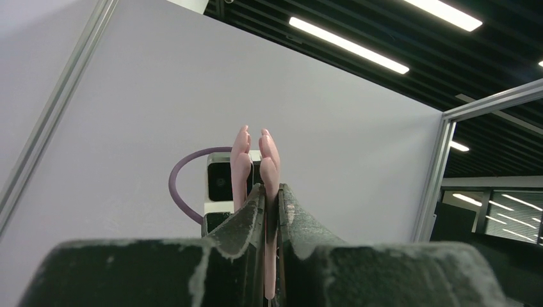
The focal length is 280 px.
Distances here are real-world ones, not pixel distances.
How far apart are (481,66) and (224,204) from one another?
2.620 metres

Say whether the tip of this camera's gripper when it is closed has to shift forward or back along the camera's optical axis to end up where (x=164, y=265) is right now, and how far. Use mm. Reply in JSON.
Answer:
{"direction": "back", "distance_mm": 117}

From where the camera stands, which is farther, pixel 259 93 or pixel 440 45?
pixel 440 45

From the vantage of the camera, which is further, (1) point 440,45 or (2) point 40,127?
(1) point 440,45

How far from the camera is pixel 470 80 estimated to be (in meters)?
2.325

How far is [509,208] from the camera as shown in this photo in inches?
152.81

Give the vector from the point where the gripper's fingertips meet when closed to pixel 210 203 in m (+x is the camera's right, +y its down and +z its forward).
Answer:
(-0.058, 0.026, 0.104)

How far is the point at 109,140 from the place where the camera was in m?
0.692

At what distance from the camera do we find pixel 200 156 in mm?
725

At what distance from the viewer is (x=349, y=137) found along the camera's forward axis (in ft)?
2.605

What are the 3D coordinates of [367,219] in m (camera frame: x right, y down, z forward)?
(0.258, 0.184, 0.779)

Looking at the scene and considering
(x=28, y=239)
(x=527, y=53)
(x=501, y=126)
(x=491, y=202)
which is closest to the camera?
(x=28, y=239)

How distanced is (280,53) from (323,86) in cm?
15.6

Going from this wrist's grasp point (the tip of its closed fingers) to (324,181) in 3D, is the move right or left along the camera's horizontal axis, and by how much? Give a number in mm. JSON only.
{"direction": "right", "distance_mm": 138}

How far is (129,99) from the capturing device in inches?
27.91

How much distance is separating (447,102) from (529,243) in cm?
241.9

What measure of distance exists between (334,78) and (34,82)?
0.767 metres

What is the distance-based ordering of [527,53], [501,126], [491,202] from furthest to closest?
[491,202], [501,126], [527,53]

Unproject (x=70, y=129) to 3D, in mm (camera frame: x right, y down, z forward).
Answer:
(-509, -62, 679)

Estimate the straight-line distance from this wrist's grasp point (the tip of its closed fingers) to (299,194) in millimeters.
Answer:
617

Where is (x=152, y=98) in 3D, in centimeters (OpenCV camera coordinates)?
(-32.3, -14.7, 71.9)

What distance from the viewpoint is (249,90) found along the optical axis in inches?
29.97

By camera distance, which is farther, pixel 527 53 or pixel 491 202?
pixel 491 202

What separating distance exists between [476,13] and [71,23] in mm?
2263

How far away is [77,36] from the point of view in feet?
2.267

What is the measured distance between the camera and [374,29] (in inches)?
89.30

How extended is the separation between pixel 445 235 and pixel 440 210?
0.078m
